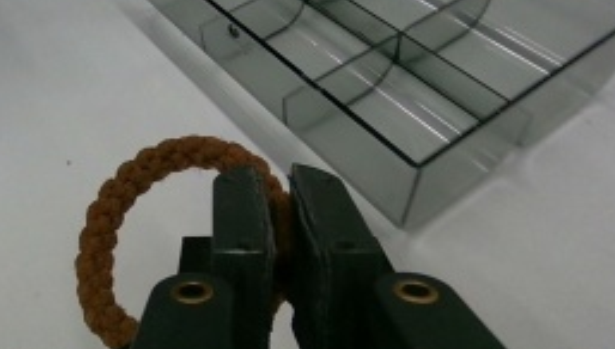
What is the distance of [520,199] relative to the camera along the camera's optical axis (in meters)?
0.20

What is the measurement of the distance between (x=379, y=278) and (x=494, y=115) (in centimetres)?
10.6

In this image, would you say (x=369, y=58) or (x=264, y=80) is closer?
(x=264, y=80)

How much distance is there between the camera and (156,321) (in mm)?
62

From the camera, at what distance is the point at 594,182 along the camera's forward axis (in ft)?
0.68

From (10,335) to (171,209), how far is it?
0.233 ft

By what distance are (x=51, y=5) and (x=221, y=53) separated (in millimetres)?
128

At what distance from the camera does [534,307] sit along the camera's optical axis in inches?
6.96

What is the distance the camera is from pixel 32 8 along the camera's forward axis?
276 mm

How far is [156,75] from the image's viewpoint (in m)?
0.24

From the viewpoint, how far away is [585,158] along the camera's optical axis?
8.45 inches

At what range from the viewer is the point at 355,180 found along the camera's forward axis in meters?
0.20

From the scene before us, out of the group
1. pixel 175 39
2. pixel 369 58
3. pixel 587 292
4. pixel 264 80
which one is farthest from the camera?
pixel 175 39

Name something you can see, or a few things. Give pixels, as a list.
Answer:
- brown braided ring [125, 199]

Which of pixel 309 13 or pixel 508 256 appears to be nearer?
pixel 508 256

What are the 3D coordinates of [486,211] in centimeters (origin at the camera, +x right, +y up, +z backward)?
(6.3, -1.3, -19.9)

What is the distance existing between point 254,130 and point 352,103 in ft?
0.14

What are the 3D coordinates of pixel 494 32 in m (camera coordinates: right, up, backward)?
(0.084, 0.065, -0.252)
